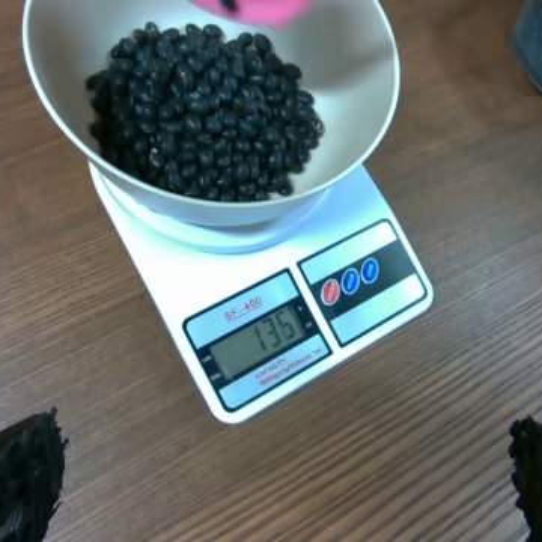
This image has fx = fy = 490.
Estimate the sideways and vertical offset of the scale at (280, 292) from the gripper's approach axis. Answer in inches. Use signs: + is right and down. -0.5, 2.3
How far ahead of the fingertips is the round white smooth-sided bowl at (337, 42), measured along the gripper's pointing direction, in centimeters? 23.3
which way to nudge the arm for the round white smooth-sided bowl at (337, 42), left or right right
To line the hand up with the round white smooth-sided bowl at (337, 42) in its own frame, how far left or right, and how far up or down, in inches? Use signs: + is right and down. 0.8, -2.7
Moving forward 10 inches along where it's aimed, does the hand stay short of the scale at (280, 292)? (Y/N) N
